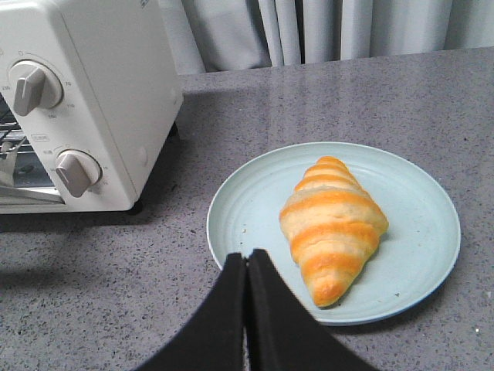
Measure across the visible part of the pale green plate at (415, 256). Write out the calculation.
True size: about 19.7 cm
Opposite edges: (235, 171), (441, 283)
Size in the image = sqrt((441 - 235)^2 + (283 - 171)^2) = 234 px
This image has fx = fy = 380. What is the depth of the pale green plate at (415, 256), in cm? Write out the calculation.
Depth = focal length * true size / size in the image = 380 * 19.7 / 234 = 32.0 cm
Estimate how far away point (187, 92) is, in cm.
59.0
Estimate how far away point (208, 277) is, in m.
0.31
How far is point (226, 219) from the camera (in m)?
0.34
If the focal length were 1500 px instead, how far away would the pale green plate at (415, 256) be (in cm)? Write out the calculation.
Depth = focal length * true size / size in the image = 1500 * 19.7 / 234 = 126.3 cm
